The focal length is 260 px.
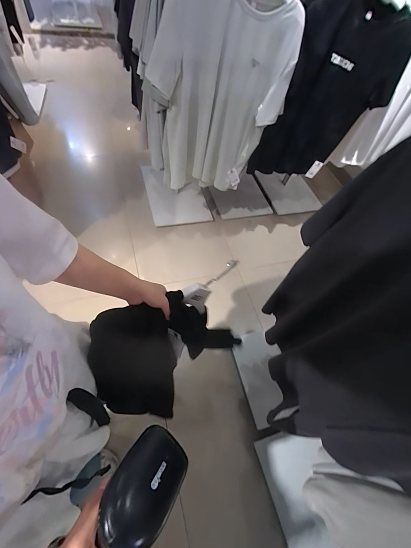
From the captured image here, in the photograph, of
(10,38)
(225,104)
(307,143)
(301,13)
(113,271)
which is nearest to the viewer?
(113,271)

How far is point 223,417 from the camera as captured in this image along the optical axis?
3.934 ft

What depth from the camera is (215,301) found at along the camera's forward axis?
147.8cm

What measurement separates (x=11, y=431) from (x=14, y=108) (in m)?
1.508

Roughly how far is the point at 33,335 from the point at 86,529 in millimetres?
171

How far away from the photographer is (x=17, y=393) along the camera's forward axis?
0.734 ft

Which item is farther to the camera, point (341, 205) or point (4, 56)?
point (4, 56)

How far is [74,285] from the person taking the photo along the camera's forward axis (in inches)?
16.66

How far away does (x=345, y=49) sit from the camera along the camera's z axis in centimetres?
84.9

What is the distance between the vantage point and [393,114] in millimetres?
1080

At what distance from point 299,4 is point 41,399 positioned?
1061 mm

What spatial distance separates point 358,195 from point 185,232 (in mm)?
1240

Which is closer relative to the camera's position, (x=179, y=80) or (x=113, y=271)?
(x=113, y=271)

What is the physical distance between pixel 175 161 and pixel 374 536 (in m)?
1.163

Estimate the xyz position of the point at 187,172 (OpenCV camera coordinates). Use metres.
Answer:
(-0.084, -0.454, 1.119)

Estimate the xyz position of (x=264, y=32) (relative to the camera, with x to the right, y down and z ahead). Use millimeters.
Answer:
(173, -714, 725)

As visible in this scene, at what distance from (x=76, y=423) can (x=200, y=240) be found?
137.6 cm

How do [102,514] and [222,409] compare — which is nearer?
[102,514]

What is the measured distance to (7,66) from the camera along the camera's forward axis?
101.5 cm

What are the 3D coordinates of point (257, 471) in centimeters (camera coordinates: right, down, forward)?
(20.9, 80.2, 113.5)

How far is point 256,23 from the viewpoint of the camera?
2.297ft

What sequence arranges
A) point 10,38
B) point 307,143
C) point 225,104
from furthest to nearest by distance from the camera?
1. point 10,38
2. point 307,143
3. point 225,104

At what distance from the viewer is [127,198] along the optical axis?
6.179 ft
